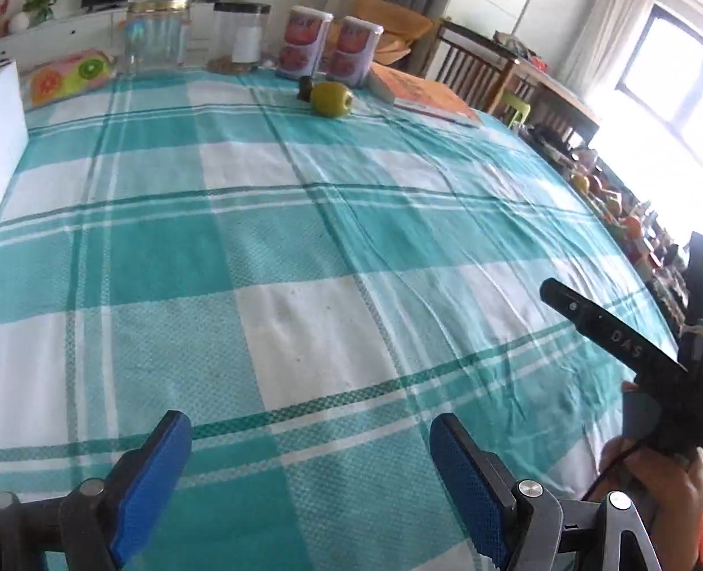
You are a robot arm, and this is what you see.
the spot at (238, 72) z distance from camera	43 centimeters.
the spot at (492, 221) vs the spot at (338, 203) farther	The spot at (492, 221).
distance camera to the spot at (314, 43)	42 centimeters.
